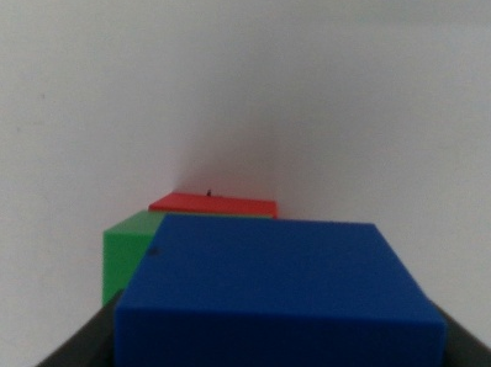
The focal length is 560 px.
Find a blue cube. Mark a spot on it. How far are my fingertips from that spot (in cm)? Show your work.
Where the fingertips would meet: at (265, 332), depth ≈ 11.9 cm
Blue cube: at (276, 313), depth ≈ 9.7 cm
Forward = object depth − fingertip depth = 9.7 − 11.9 = -2.2 cm
Right of the fingertips ≈ 0.1 cm
Down from the fingertips ≈ -0.9 cm
Straight-line distance = √(forward² + right² + down²) = √((-2.2)² + 0.1² + (-0.9)²) = 2.4 cm
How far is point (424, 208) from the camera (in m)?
0.26
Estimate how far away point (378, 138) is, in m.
0.26
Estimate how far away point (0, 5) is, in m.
0.26
